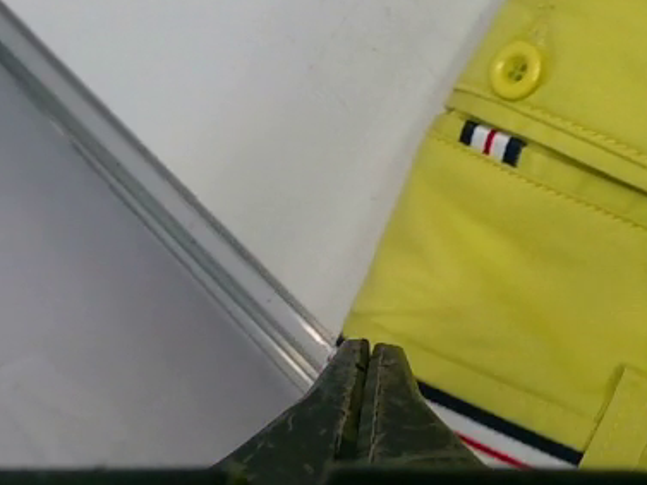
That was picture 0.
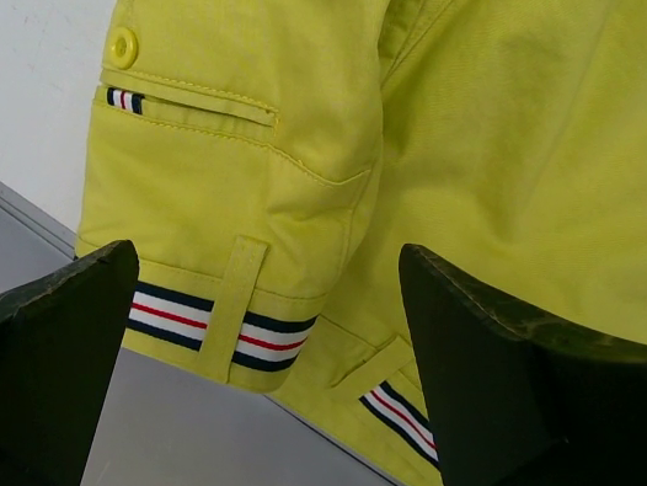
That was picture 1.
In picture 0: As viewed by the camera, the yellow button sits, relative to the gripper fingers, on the right.
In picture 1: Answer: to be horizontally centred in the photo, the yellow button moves right.
